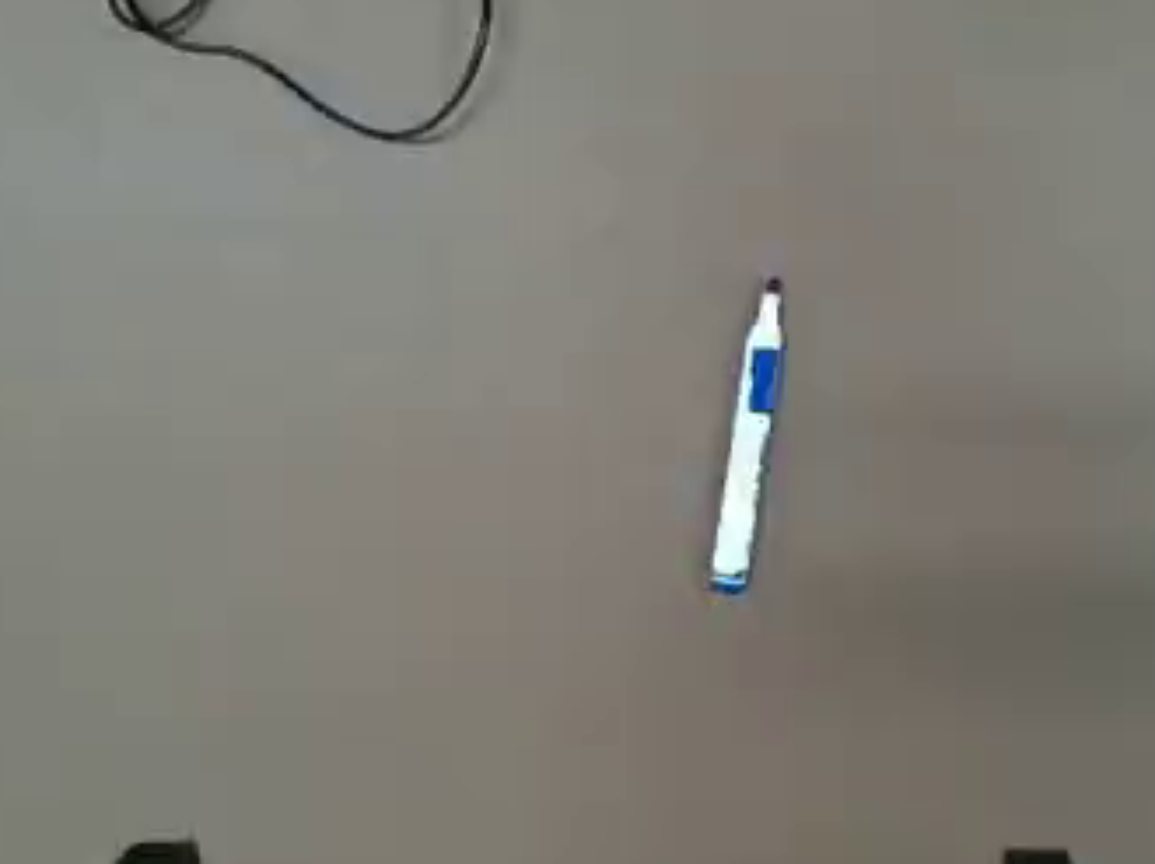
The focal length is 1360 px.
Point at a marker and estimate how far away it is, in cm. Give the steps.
Location: (747, 445)
Edges: (728, 594), (774, 282)
Size in the image = √((774 - 728)² + (594 - 282)²) = 315 px
Real size ≈ 13.8 cm
Depth = focal length × real size / size in the image = 1360 × 13.8 / 315 = 59.6 cm
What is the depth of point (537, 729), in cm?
61.1
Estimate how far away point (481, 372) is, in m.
0.595
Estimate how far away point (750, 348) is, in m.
0.589
